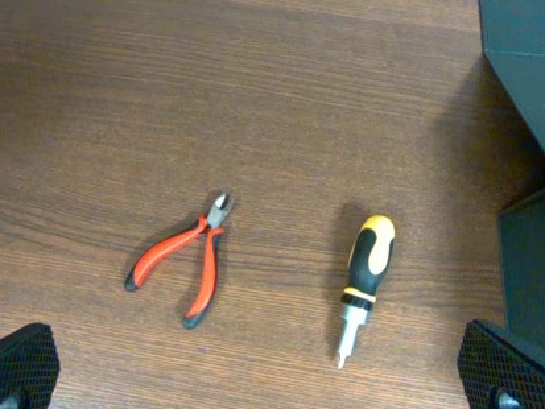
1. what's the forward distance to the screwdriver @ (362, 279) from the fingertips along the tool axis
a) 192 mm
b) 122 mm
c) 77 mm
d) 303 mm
a
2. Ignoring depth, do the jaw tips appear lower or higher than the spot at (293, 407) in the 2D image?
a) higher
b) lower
a
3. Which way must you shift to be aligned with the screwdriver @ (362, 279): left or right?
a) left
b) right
b
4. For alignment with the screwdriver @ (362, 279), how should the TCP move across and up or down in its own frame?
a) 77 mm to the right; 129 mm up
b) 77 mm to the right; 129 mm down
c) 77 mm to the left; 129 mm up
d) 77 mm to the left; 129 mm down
b
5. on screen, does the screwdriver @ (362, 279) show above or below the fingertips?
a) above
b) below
a
